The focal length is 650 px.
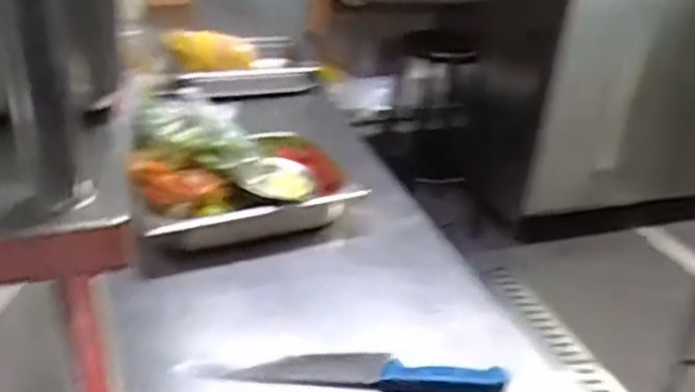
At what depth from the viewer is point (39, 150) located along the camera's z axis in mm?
426

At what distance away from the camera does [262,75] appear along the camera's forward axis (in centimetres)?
144.5

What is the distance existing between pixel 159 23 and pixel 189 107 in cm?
148.5

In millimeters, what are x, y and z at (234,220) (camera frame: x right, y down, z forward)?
(-152, 33, 880)

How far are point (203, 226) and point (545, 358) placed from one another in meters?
1.383

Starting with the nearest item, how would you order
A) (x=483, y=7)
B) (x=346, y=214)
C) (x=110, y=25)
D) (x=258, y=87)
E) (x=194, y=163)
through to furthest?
(x=110, y=25) → (x=194, y=163) → (x=346, y=214) → (x=258, y=87) → (x=483, y=7)

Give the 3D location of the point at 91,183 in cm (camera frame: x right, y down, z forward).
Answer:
(-17.7, -0.9, 45.1)

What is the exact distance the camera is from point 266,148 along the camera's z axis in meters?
1.111

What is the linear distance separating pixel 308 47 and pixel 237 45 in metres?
0.663

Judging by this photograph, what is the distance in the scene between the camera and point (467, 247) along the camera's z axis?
2329 millimetres

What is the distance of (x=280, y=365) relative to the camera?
0.721 metres

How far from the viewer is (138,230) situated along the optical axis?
2.801 ft

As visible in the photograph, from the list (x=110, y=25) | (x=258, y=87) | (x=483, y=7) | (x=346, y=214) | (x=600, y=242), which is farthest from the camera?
(x=600, y=242)

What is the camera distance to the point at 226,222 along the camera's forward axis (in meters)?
0.877

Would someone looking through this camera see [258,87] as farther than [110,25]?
Yes

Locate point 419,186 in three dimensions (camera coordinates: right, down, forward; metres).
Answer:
(0.266, -0.035, 2.404)

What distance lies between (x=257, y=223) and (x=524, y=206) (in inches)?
71.68

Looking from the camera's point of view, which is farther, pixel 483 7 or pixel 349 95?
pixel 349 95

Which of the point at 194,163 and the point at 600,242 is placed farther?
the point at 600,242

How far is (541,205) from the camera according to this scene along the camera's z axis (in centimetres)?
254.4

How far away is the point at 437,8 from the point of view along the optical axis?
101.81 inches

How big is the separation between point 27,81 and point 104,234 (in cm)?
10.7

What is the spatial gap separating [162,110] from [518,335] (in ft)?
4.225
